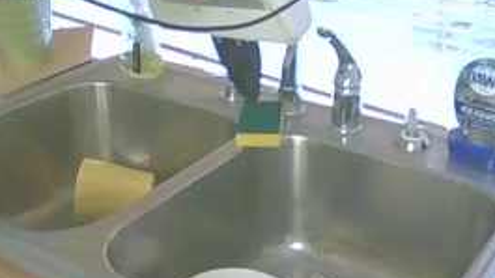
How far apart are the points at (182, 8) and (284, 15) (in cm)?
14.1
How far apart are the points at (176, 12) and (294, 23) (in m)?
0.15
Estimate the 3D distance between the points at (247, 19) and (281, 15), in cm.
5.0
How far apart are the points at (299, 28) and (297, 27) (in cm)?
0.4
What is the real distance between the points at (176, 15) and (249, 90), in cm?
11.7
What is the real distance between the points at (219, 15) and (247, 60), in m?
0.06
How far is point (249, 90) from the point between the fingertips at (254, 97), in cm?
2.4
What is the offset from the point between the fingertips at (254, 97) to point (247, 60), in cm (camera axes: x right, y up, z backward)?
-0.8, 3.9, 5.3
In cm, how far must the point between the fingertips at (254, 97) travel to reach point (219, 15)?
12.5
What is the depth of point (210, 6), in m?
0.77
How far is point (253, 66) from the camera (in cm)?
82.0
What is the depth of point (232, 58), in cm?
81.8
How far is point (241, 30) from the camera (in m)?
0.77
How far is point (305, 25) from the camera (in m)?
0.74
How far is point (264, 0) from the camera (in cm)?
71.8
